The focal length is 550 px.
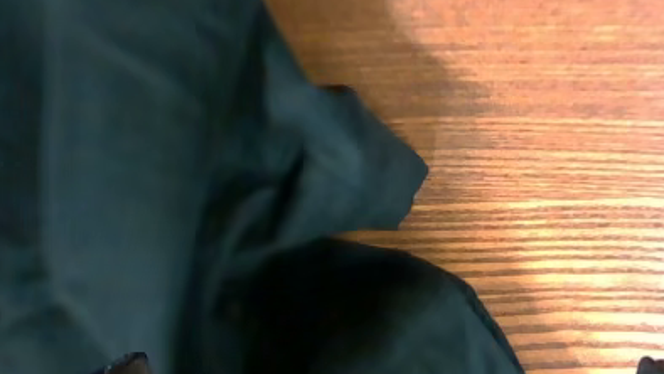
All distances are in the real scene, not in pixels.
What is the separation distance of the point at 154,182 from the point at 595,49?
7.36 inches

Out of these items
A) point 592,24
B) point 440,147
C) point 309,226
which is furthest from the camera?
point 309,226

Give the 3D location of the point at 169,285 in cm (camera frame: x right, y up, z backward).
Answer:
(-7.0, -4.3, -25.2)

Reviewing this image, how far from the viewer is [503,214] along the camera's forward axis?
21.1cm

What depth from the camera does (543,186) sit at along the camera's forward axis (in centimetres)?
20.3

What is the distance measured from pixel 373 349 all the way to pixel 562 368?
8.0 centimetres

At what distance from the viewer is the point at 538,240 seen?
0.209 meters

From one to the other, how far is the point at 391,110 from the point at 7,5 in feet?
0.570

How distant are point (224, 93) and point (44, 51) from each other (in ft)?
0.276

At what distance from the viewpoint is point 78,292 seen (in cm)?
27.5

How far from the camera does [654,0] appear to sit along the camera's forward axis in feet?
0.579

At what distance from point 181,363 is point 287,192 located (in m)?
0.096

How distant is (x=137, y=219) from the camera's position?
9.95 inches

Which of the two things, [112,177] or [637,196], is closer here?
[637,196]

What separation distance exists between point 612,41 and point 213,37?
0.153 m

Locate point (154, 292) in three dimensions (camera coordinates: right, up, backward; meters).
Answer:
(-0.078, -0.047, -0.256)

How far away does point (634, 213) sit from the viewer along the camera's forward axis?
19.5 cm

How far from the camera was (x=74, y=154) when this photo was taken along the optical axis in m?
0.259

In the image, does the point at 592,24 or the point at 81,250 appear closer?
the point at 592,24

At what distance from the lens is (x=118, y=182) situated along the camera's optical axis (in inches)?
9.96

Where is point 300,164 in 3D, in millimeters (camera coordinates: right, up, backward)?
(-12, 9, -226)

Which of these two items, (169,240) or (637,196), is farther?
(169,240)

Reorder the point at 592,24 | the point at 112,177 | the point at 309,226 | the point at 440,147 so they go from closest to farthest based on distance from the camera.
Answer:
the point at 592,24
the point at 440,147
the point at 309,226
the point at 112,177
